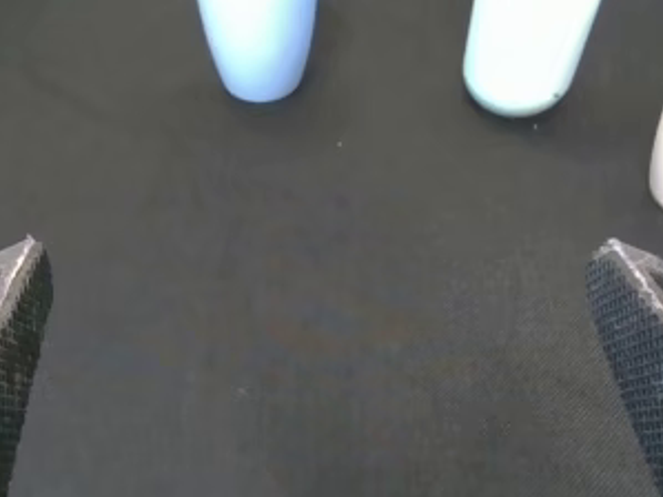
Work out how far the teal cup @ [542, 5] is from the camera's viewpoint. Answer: Around 0.40 m.
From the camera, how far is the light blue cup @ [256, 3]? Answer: Around 0.42 m.
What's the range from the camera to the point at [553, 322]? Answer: Around 0.37 m.
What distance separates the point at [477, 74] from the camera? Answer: Around 0.47 m.
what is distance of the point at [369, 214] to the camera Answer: Around 0.42 m.
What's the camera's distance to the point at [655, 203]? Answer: Around 0.42 m.
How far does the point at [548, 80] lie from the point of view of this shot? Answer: Around 0.44 m.
